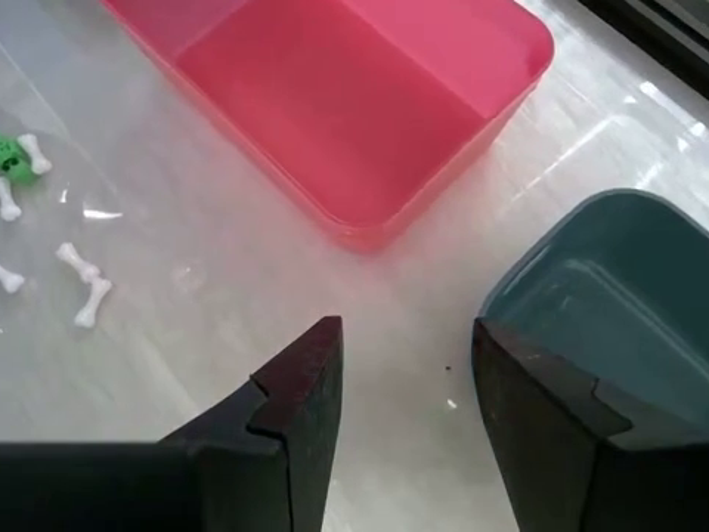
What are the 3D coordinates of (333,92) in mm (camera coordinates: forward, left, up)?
(268, 12, 97)

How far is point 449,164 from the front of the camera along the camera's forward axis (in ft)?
0.617

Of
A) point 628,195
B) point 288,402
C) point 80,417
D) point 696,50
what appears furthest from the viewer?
point 696,50

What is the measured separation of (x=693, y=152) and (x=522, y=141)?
0.094 m

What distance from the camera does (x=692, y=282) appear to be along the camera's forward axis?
7.71 inches

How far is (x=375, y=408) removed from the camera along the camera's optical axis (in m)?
0.223

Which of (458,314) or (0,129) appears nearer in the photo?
(458,314)

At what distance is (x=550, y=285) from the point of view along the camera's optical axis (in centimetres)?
23.0

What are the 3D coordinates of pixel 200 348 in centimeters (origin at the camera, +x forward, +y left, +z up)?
(23.4, 7.4, -3.9)

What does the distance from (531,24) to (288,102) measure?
13.1 centimetres

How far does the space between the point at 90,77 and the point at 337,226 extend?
0.654 feet

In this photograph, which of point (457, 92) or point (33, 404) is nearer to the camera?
point (33, 404)

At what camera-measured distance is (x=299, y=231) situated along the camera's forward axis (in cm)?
24.8

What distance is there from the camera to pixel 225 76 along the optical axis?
274 mm

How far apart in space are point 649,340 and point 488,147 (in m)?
0.125

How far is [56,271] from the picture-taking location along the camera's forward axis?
0.248 metres

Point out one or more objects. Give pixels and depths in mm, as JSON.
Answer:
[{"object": "teal bin", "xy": [687, 340], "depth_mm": 217}]

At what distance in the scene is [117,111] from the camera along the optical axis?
27.2 cm
